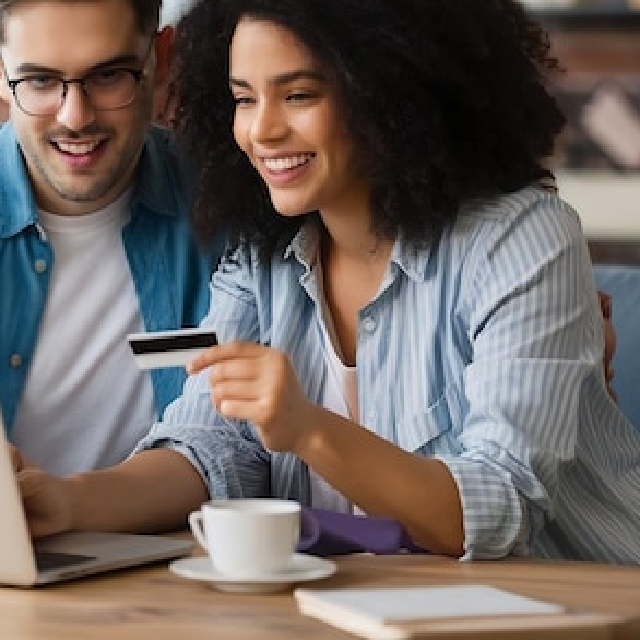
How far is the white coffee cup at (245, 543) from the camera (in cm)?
254.3
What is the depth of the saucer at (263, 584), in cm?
256.2
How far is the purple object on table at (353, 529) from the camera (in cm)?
271.8
